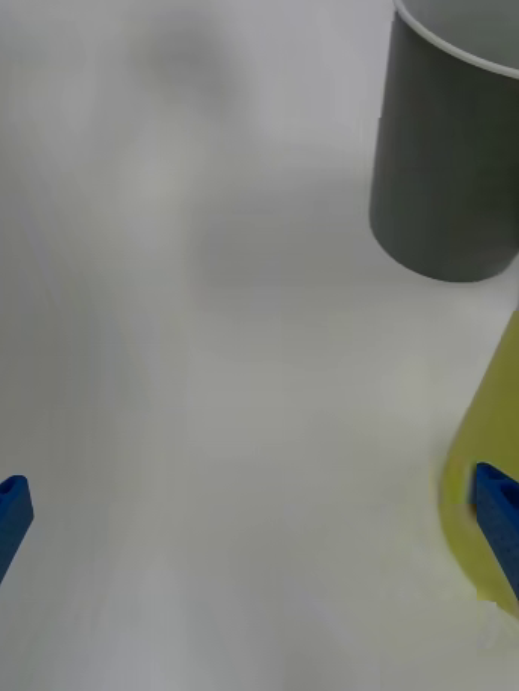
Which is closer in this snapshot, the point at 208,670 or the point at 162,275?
the point at 208,670

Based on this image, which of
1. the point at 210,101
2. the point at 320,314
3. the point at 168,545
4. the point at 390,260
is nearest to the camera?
the point at 168,545

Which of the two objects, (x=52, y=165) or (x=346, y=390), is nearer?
(x=346, y=390)

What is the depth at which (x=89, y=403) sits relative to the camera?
476 millimetres

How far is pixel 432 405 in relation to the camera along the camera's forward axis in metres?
0.492

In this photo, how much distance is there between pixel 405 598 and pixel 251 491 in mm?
128

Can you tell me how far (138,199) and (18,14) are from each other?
0.408 meters

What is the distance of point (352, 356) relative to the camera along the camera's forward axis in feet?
1.688

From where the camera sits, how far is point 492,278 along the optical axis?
0.571 meters

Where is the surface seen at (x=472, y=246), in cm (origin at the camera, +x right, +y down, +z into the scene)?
(18.6, -8.6, 51.4)

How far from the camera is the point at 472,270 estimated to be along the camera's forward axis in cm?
54.6

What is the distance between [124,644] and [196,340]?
0.239 m

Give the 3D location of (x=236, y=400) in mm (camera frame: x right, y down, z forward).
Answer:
(-19, 44, 486)

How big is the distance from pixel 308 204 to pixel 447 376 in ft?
0.758

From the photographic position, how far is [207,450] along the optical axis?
0.461 metres

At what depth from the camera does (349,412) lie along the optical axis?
1.593 ft

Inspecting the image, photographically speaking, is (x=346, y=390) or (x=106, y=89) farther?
(x=106, y=89)

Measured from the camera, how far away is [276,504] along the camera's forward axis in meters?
0.441

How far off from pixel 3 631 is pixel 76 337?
228mm

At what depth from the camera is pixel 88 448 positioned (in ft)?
1.492

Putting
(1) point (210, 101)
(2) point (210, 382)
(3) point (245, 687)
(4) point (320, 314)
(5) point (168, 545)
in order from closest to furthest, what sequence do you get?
(3) point (245, 687)
(5) point (168, 545)
(2) point (210, 382)
(4) point (320, 314)
(1) point (210, 101)

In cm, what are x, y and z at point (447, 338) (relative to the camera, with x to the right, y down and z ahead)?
(16.7, -0.6, 52.9)

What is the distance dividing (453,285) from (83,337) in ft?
1.125
